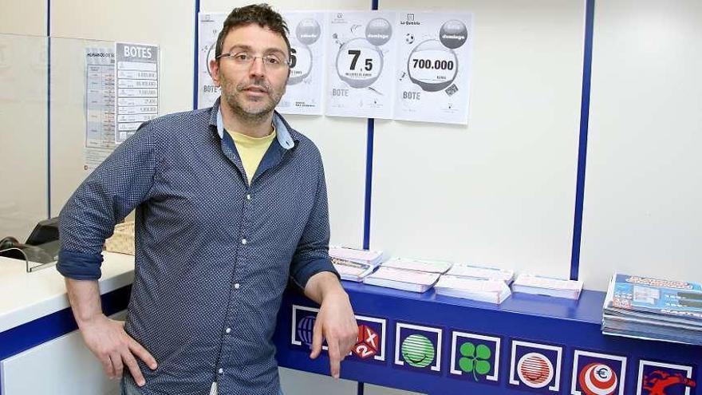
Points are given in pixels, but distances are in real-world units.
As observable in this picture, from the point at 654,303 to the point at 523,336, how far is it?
0.32 meters

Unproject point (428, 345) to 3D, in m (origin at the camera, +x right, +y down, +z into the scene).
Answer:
(0.21, 0.40, 1.88)

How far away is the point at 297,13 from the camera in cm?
229

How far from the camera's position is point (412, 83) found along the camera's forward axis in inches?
85.2

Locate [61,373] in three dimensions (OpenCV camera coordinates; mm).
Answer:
(-752, 455, 1820)

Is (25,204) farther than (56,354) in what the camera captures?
Yes

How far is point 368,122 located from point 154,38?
0.86 meters

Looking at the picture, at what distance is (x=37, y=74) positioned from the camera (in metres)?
2.25

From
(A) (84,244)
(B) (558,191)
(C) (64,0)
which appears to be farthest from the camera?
(C) (64,0)

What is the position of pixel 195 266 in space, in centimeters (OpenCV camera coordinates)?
(-39, 17, 174)

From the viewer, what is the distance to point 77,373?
1882 mm

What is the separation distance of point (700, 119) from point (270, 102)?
1.15 meters

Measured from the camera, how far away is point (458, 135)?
2131 millimetres

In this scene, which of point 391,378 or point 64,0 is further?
point 64,0

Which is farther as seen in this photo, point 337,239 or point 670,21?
point 337,239

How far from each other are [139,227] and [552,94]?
120 centimetres

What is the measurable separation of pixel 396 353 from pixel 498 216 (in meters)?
0.52

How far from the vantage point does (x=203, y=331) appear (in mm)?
1749

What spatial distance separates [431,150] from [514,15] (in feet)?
1.52

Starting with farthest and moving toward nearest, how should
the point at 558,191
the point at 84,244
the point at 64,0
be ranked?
the point at 64,0 > the point at 558,191 > the point at 84,244

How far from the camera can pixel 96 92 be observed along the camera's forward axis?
238 centimetres

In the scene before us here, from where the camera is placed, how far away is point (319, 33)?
2.27 meters

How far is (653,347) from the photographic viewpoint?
1.68m
